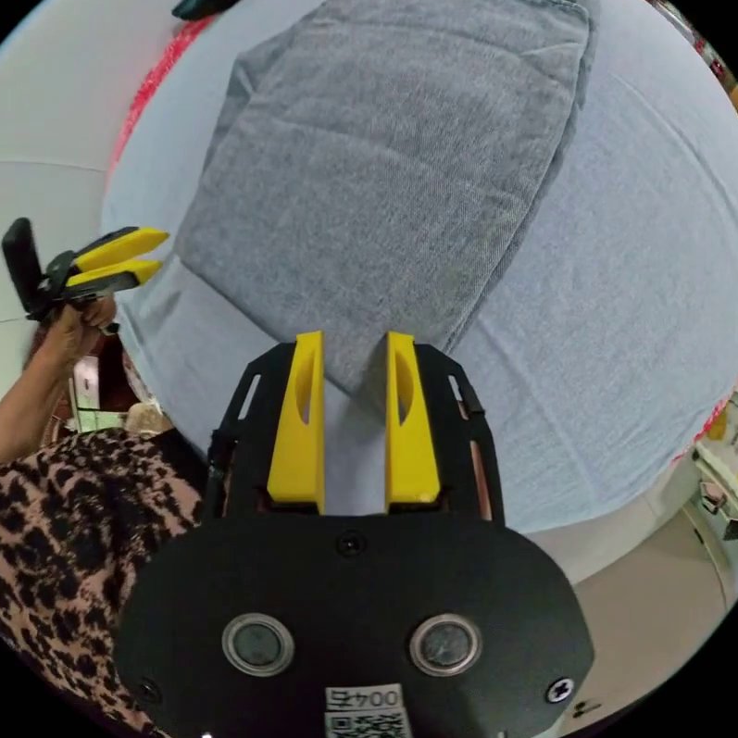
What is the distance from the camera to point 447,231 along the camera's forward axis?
6.09 inches

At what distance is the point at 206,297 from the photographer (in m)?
0.250

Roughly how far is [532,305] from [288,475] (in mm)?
182

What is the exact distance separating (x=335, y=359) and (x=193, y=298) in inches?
8.14

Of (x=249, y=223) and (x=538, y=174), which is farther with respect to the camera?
(x=249, y=223)

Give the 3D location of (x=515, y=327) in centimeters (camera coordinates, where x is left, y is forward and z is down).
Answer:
(-10.5, 16.6, -2.8)

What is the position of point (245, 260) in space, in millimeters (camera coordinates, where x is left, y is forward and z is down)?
(116, 211, -101)

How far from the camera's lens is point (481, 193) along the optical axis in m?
0.140

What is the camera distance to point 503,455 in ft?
0.628

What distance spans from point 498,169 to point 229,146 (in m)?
0.263

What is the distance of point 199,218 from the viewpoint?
0.214 metres

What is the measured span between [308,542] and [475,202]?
0.196 metres

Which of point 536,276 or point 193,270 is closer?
point 536,276

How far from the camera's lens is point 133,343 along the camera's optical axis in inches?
13.22

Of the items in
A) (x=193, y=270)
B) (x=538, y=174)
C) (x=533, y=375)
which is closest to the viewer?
(x=538, y=174)

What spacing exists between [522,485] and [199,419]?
39.4 centimetres

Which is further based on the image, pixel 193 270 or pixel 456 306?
pixel 193 270

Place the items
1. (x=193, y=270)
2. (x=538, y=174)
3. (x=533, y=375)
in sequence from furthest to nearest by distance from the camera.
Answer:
(x=193, y=270), (x=533, y=375), (x=538, y=174)

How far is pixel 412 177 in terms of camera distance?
151 millimetres

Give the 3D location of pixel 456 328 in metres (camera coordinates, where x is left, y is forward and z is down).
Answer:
(-0.062, 0.172, -0.028)

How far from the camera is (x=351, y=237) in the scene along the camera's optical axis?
17.7 cm

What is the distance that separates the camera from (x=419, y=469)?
0.225ft

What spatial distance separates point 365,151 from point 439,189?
68 mm
